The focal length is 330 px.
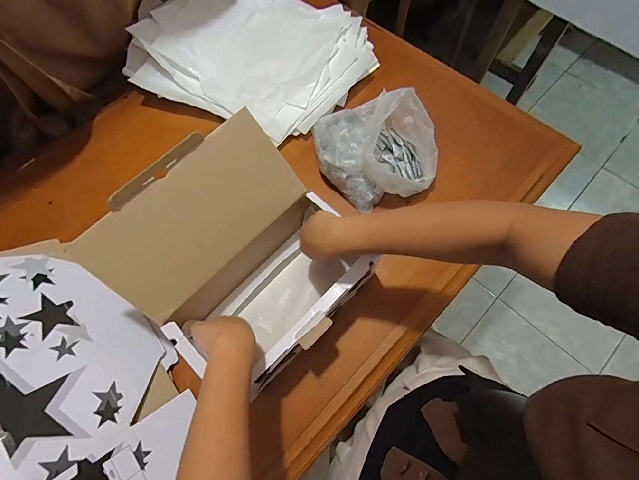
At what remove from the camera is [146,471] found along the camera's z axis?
0.411 meters

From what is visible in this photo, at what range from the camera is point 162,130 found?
670 mm

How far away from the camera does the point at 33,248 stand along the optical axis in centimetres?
51.7

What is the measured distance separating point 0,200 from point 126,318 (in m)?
0.404

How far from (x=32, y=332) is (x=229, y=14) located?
0.717m

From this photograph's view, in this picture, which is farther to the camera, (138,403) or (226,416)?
(138,403)

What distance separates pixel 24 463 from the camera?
1.161 ft

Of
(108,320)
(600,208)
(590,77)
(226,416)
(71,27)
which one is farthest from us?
(590,77)

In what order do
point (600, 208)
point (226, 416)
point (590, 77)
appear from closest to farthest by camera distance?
point (226, 416), point (600, 208), point (590, 77)

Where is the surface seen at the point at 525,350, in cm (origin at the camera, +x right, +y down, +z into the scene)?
(71.2, 38.1, 112.6)

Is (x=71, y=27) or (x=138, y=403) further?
(x=71, y=27)

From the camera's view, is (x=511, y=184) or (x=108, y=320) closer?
(x=108, y=320)

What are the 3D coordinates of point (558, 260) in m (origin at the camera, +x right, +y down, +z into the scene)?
(0.190, 0.016, 0.259)

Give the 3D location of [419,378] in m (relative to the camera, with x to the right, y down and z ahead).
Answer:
(0.138, 0.192, 0.452)

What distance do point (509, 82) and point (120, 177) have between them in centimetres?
155.2

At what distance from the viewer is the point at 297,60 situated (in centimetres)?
66.5

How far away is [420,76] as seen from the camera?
72.1cm

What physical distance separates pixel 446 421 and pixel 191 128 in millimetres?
660

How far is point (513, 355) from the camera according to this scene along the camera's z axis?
44.61 inches

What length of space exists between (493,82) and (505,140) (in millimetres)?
1079

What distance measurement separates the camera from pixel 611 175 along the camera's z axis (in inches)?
53.34

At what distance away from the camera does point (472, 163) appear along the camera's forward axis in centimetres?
62.0

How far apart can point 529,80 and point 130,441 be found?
5.751ft
